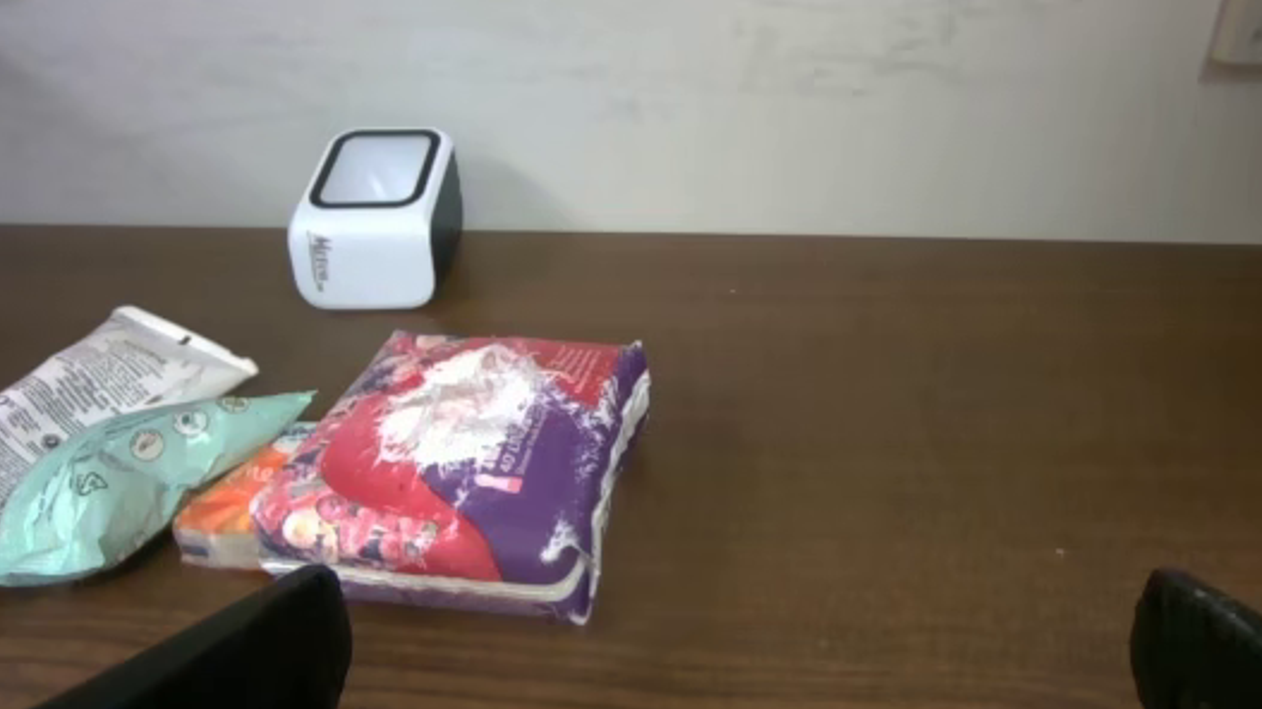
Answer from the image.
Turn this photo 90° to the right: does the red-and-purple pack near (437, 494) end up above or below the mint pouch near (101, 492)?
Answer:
below
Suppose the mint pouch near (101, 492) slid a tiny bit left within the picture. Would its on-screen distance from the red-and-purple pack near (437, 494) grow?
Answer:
yes
